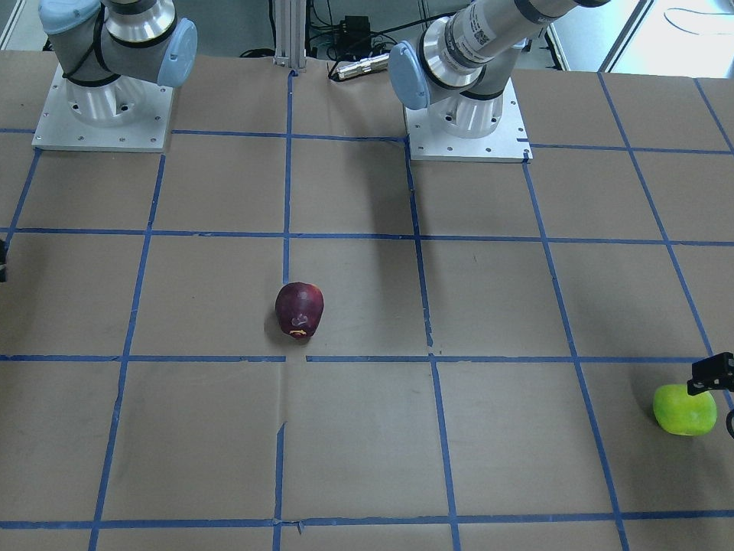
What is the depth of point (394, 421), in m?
0.809
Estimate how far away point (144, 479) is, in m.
0.752
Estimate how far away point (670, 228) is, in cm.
102.5
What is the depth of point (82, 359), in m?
0.837
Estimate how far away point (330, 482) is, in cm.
76.3
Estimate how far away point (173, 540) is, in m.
0.718
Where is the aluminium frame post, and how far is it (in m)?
(289, 15), 1.089 m
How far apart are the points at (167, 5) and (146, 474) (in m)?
0.731
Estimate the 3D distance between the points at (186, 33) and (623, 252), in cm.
87.3
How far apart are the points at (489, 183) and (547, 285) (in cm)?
23.9
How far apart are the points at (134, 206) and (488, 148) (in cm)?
70.7
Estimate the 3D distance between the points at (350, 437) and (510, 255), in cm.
44.7
